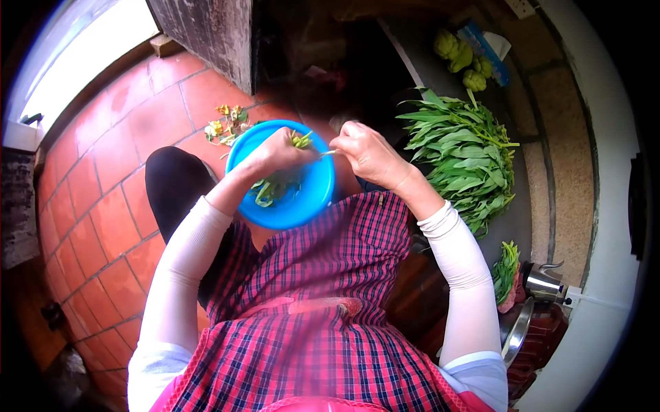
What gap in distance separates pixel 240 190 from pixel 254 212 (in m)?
0.270

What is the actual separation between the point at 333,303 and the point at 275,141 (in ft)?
0.895

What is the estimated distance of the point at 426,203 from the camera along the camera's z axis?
270 millimetres

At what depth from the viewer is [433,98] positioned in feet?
1.043

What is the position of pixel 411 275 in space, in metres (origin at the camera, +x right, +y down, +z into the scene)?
(0.465, 0.365, 0.995)

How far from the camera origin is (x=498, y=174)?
0.893ft

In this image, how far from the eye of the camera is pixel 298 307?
1.042ft

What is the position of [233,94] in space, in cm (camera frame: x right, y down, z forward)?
(-33.8, -42.8, 68.1)

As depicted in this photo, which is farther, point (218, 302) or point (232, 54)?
point (232, 54)

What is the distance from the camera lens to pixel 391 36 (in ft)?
1.028

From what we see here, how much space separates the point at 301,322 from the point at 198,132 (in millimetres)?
731

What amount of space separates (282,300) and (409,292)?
839mm

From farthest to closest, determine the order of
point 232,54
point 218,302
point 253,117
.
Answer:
point 253,117, point 232,54, point 218,302

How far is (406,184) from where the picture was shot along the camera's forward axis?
10.77 inches

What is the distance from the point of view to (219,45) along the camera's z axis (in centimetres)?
41.6

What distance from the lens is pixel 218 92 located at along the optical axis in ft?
2.179

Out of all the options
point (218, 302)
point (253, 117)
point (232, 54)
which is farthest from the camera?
point (253, 117)

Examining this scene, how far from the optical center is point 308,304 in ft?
1.069

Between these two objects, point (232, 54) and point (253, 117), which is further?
point (253, 117)

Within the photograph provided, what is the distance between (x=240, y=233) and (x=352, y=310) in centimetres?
25.3

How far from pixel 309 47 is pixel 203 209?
64.5 cm

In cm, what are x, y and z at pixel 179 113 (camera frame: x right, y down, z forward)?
(-52.6, -34.0, 59.8)
